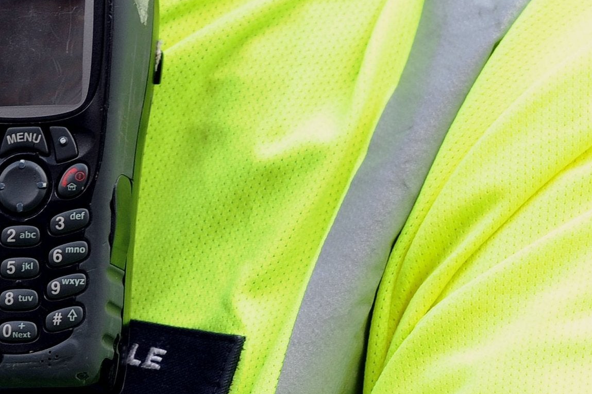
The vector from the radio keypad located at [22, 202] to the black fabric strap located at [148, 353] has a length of 5 cm.
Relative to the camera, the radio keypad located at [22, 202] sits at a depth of 48 cm.
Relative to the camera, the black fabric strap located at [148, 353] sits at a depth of 49 cm.
